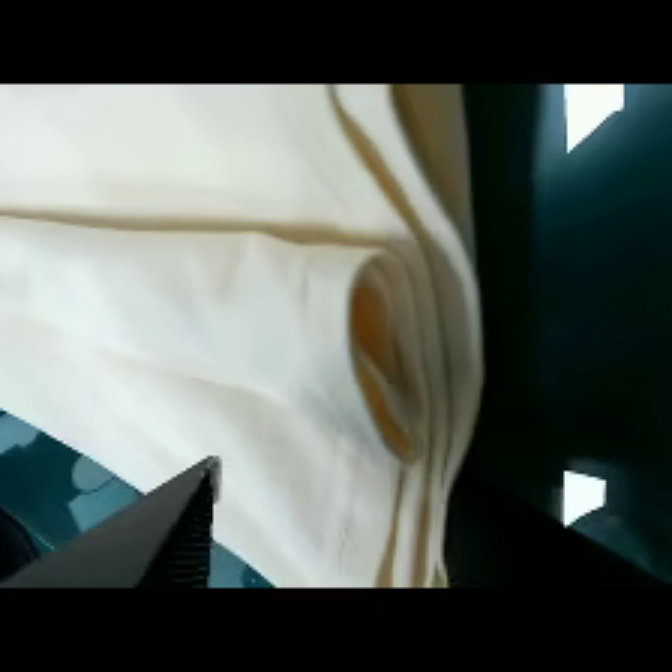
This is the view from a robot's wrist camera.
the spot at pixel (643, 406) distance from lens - 0.132 m
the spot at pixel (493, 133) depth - 0.124 m
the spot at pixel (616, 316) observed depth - 0.127 m
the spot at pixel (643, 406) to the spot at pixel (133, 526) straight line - 0.099 m
